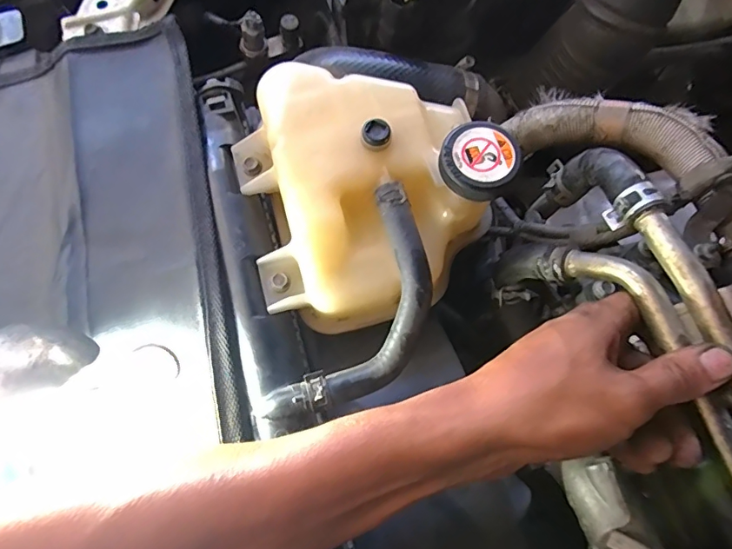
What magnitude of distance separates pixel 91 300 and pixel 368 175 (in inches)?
7.95

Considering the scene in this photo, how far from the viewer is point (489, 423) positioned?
22.4 cm

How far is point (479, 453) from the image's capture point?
0.756 ft

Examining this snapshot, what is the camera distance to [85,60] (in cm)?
37.3

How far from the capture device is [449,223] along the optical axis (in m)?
0.329

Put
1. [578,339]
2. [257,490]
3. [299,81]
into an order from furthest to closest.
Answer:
[299,81]
[578,339]
[257,490]

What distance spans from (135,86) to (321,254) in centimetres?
19.8

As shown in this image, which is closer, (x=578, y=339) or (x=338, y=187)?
(x=578, y=339)

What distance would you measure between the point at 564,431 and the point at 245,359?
18.5 centimetres

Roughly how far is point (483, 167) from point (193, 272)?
0.651 ft

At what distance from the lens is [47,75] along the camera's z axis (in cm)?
38.9

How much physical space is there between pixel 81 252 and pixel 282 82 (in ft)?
0.597

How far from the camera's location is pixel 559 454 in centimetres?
23.3

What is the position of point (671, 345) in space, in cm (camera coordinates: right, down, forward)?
(16.9, 3.9, 26.9)

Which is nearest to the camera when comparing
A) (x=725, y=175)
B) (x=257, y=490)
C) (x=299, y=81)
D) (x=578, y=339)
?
(x=257, y=490)

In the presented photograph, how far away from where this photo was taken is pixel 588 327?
0.258 meters

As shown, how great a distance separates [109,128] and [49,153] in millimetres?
55

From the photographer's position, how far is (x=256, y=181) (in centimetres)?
33.6

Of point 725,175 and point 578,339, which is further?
point 725,175

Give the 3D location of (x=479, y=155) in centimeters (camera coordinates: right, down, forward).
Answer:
(6.8, -7.1, 29.2)

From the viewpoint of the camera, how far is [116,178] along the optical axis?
0.350 m

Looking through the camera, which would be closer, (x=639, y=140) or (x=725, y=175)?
(x=725, y=175)

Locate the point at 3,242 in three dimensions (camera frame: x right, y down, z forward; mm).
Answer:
(-258, -23, 347)
